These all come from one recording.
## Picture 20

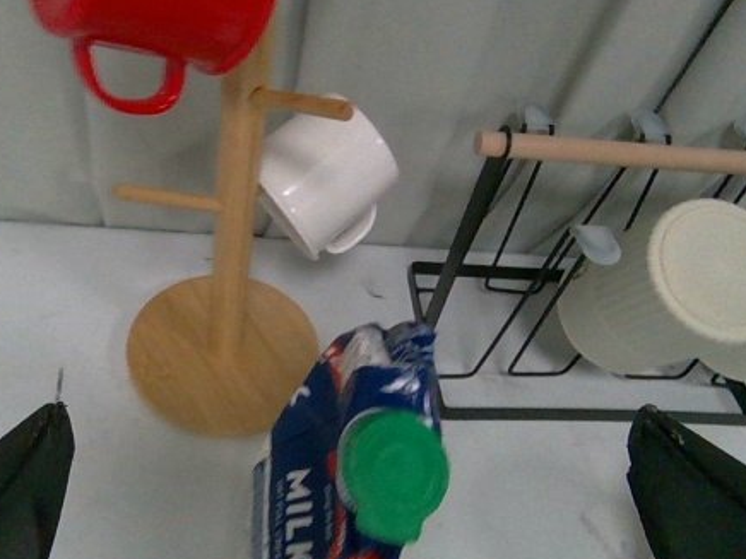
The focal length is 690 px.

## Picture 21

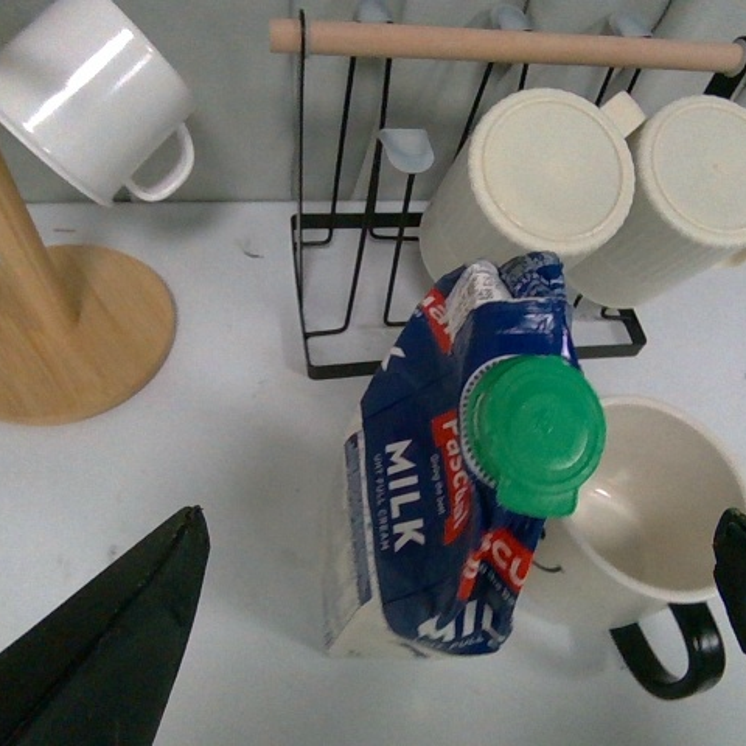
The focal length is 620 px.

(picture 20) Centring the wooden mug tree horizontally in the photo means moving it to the right.
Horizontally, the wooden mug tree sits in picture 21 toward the left.
